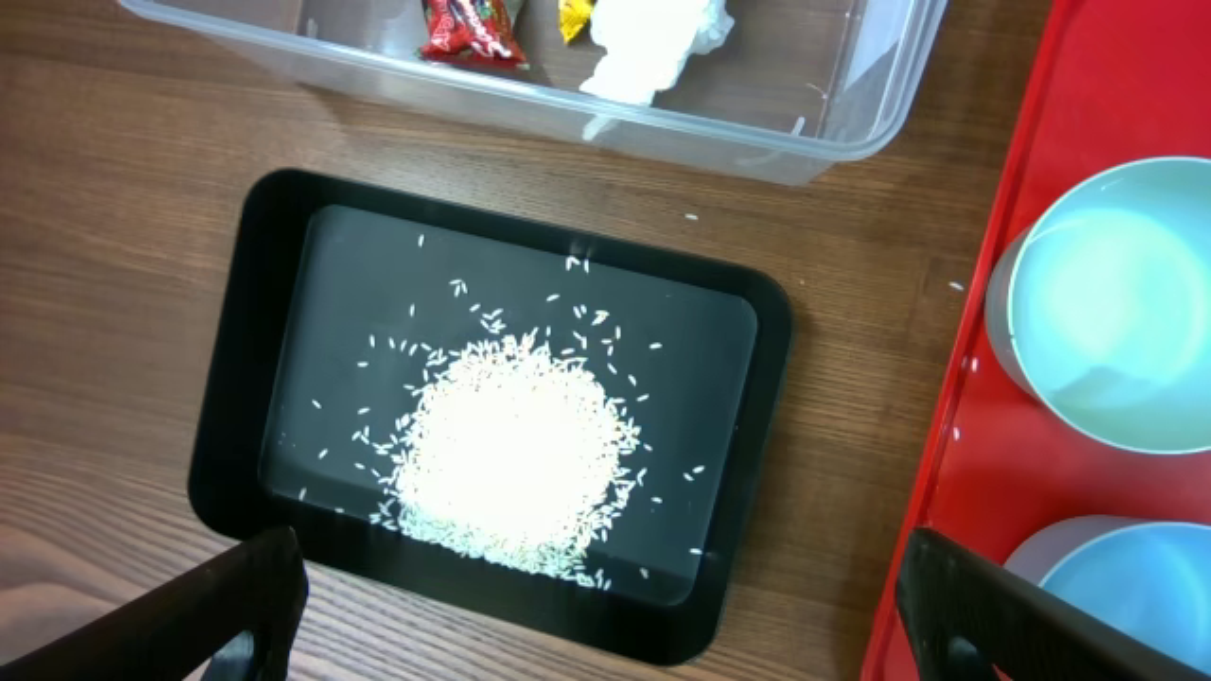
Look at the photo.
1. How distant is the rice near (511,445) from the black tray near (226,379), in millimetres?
150 millimetres
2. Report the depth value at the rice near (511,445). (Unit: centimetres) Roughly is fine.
32 centimetres
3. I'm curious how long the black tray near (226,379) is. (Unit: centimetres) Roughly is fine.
28 centimetres
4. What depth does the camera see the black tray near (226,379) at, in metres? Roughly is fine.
0.31 metres
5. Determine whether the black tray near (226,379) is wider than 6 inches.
Yep
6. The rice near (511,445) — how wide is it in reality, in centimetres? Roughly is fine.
11 centimetres
